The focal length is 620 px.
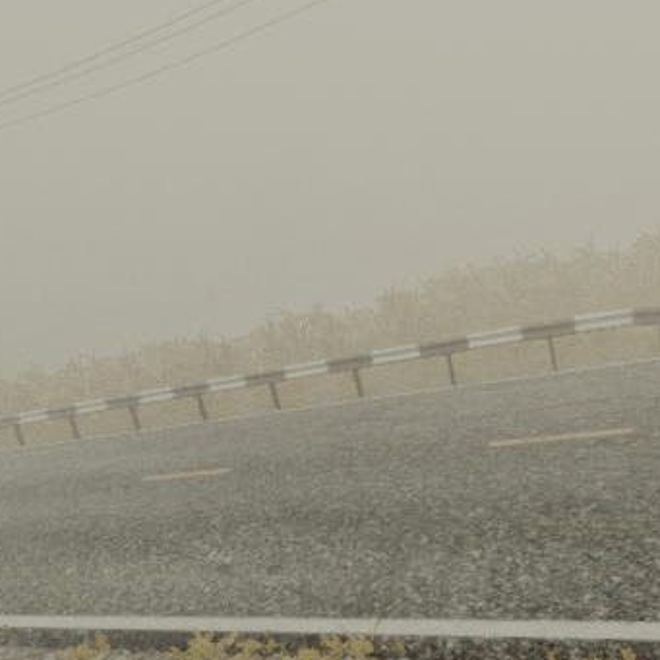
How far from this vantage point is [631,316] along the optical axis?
11003 mm

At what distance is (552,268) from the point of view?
17.7 meters

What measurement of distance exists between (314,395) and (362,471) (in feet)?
20.5

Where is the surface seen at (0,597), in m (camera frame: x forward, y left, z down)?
(7.35, 3.99, 3.27)

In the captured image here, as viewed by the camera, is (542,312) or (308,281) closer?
(542,312)

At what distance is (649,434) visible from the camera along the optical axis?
23.5 ft

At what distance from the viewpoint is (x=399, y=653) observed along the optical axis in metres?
4.73

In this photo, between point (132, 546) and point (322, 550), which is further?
point (132, 546)

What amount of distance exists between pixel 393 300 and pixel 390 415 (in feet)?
24.4

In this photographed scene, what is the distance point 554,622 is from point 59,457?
1208 cm

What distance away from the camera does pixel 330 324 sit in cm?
1759

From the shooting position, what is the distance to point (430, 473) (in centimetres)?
764

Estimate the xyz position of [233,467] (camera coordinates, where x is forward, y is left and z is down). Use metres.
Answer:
(9.82, 1.55, 2.25)

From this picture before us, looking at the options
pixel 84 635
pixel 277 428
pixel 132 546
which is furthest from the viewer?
pixel 277 428

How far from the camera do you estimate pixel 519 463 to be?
7.27 m

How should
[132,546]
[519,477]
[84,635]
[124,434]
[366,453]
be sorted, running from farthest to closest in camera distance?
[124,434] → [366,453] → [132,546] → [519,477] → [84,635]

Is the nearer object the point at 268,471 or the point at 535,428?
the point at 535,428

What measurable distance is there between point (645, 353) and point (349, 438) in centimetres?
601

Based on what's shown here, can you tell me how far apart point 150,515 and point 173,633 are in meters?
3.10
